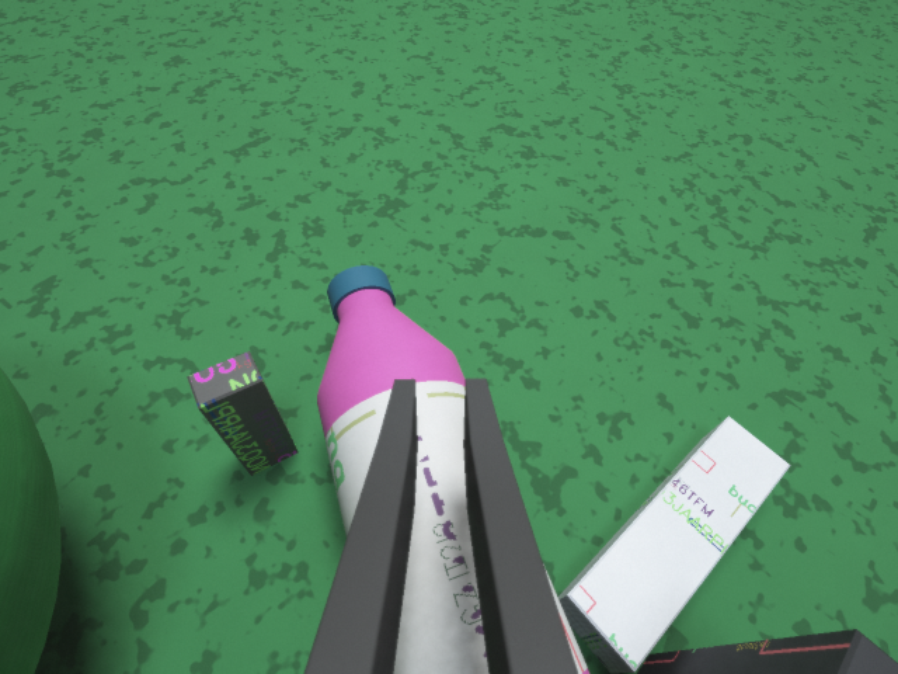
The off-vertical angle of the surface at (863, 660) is 90 degrees.
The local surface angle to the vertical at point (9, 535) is 5 degrees.
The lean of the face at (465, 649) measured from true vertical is 78 degrees.
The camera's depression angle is 54 degrees.
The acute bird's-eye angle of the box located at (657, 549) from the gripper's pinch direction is 40 degrees.
